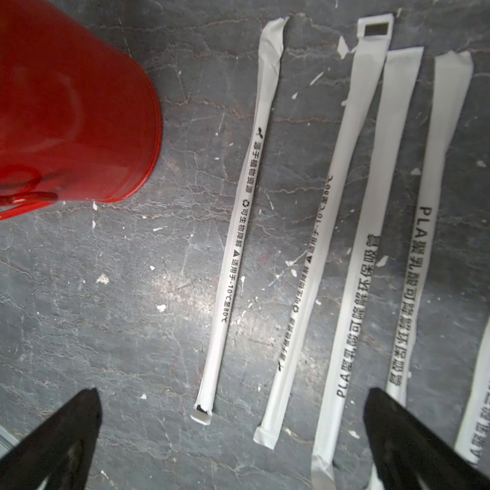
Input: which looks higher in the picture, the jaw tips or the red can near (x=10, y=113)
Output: the red can near (x=10, y=113)
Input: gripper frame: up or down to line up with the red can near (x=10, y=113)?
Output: up
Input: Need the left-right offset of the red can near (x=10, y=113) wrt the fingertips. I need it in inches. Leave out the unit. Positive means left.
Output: 3.1
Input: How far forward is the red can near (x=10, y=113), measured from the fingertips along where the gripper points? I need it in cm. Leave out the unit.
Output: 4.0
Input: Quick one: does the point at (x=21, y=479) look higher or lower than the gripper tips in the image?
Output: lower
